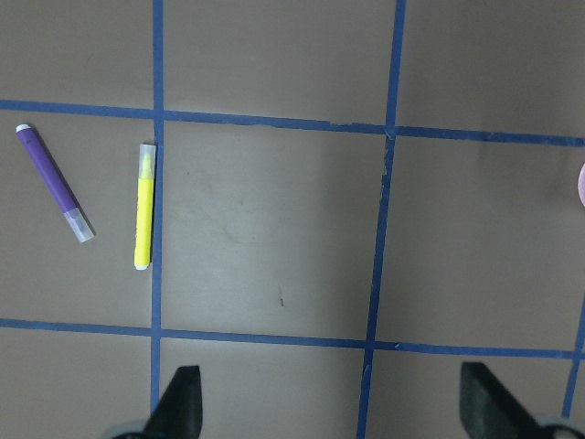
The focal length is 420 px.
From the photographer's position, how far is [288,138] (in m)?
0.443

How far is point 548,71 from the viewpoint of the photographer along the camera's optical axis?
43.5cm

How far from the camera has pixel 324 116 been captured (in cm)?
44.0

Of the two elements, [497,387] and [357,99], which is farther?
[357,99]

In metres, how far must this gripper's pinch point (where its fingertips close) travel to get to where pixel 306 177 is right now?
0.308

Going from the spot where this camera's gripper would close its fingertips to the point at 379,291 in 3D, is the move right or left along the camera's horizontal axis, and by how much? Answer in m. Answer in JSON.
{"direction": "right", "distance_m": 0.082}

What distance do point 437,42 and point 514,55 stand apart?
8.1 centimetres

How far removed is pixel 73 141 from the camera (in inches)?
17.34

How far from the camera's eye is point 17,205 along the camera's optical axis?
451 millimetres

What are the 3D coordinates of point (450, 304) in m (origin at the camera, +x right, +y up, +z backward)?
(0.174, -0.093, -0.477)

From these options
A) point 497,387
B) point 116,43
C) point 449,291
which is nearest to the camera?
point 497,387

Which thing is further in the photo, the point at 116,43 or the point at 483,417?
the point at 116,43

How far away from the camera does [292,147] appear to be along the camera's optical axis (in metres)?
0.445

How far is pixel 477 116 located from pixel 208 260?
323 mm

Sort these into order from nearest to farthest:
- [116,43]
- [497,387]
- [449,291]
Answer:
1. [497,387]
2. [116,43]
3. [449,291]

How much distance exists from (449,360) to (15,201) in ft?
1.676

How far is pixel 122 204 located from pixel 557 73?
474 mm

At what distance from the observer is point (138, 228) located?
44.7 cm

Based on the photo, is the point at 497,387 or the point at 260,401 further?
the point at 260,401

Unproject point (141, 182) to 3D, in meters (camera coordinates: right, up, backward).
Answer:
(-0.159, 0.040, -0.439)

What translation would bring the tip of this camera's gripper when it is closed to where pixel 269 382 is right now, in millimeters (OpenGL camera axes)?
(-42, -129, -330)

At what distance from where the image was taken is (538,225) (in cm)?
46.2

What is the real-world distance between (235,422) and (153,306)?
16.9 centimetres

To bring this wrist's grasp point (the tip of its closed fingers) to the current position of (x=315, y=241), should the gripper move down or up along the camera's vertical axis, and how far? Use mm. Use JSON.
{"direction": "up", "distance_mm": 35}

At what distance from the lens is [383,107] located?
439 mm

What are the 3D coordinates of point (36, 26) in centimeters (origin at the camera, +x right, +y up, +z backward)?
(-25.8, 19.5, -42.1)

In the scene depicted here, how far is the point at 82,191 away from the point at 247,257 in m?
0.187
